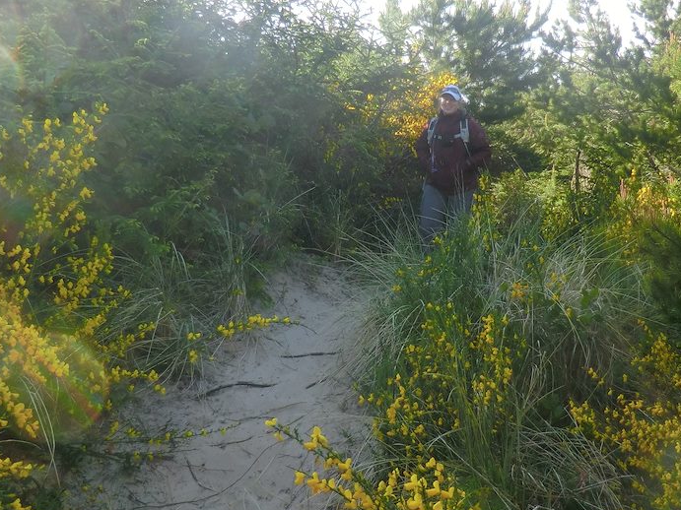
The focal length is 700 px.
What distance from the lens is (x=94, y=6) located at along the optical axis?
538 centimetres

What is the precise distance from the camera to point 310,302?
5534 mm

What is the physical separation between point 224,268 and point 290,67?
7.54ft

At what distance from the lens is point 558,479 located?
310 cm

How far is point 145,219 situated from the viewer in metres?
4.77

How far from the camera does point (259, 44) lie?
6326mm

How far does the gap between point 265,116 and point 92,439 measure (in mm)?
3165

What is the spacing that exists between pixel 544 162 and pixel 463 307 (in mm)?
3461

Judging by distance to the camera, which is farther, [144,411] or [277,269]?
[277,269]

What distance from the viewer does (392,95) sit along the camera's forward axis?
7.57 metres

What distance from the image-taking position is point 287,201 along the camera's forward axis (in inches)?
241

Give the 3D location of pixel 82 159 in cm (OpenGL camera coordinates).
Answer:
(-137, 51, -398)

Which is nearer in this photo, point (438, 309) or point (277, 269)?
point (438, 309)

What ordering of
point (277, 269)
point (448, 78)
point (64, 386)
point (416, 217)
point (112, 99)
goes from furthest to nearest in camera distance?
point (448, 78) > point (416, 217) > point (277, 269) > point (112, 99) > point (64, 386)

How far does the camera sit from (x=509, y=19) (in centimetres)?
956

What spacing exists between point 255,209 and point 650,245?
3080 mm

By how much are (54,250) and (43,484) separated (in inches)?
52.2

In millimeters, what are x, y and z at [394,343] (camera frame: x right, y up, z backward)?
(333, -529, -4227)

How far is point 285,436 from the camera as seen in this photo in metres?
3.84

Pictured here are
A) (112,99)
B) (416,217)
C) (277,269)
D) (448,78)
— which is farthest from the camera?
(448,78)

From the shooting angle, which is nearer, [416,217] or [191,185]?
[191,185]

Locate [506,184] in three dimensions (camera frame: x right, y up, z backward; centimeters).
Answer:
(165, 70, -684)

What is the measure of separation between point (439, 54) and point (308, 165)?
4.06m
